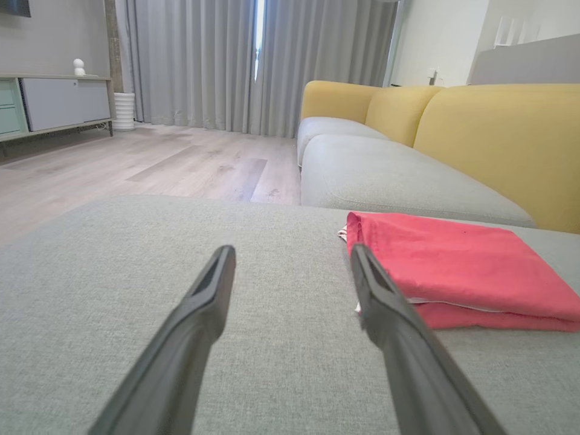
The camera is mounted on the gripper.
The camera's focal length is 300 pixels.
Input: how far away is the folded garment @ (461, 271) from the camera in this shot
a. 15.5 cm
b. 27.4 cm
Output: b
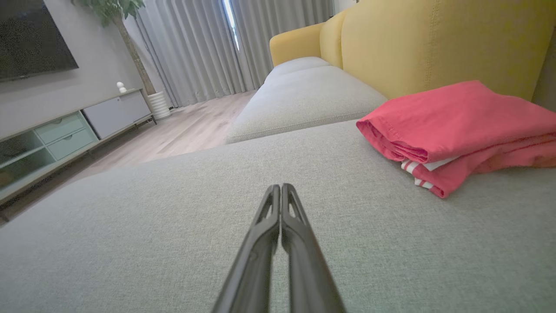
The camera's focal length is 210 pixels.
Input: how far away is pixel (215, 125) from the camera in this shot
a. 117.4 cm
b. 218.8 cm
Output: b
